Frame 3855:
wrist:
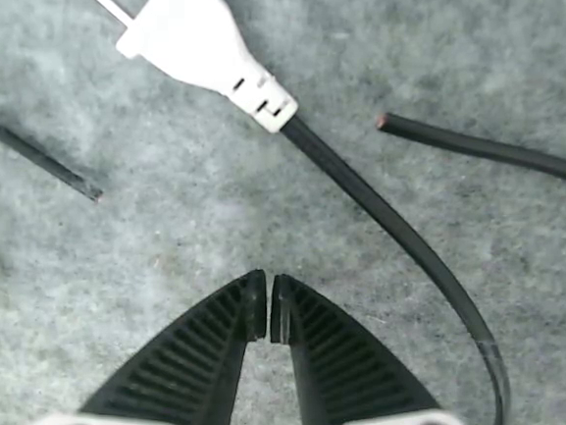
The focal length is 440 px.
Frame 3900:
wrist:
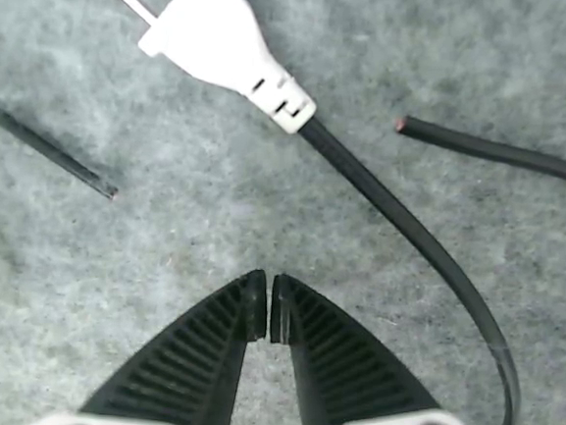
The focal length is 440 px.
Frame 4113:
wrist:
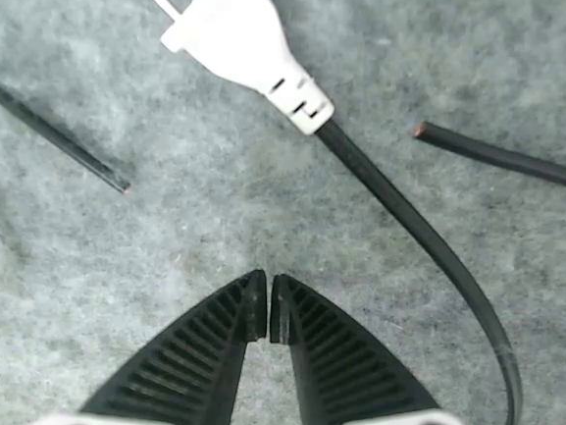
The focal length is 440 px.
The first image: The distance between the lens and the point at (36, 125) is 11.3 centimeters.
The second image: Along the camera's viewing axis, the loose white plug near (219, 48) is 9.5 centimeters out.
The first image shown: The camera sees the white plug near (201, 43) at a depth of 9.5 centimeters.
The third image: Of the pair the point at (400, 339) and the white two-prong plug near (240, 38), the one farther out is the point at (400, 339).
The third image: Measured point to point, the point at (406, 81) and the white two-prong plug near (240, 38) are 4.0 centimeters apart.
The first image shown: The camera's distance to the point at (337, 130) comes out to 11.0 centimeters.
